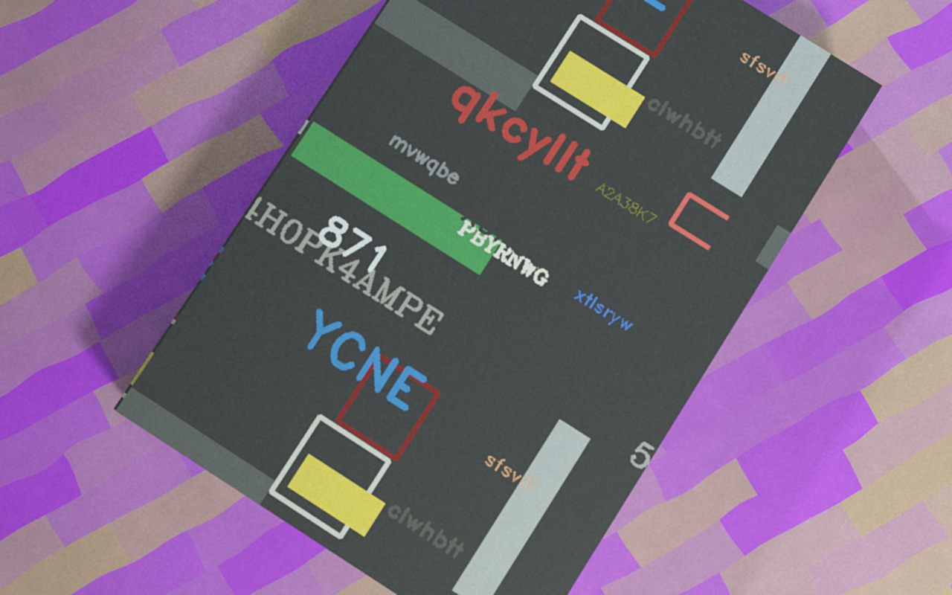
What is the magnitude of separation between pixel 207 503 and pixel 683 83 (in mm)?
167

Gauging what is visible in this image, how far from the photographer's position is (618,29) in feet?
1.096

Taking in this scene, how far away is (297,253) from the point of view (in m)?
0.327

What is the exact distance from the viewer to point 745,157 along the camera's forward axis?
1.084 feet

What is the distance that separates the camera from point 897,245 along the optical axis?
0.350 meters

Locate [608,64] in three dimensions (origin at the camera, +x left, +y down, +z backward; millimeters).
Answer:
(-34, -60, -333)

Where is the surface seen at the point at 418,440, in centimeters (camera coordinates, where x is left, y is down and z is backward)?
(1.4, 3.6, -32.2)

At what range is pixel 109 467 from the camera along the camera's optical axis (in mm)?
342

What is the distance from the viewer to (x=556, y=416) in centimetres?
32.3

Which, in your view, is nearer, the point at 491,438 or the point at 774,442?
the point at 491,438

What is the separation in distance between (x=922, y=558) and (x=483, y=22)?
7.19 inches

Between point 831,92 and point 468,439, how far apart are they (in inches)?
5.11

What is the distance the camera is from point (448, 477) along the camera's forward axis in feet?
1.054

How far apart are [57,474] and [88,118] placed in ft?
0.317

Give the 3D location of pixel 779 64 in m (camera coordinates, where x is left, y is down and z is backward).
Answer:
(-0.079, -0.060, -0.333)

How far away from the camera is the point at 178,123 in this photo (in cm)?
35.2

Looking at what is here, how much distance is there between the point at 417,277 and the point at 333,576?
0.272ft

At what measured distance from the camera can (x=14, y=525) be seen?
34.0 cm

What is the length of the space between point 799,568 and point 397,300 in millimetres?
128
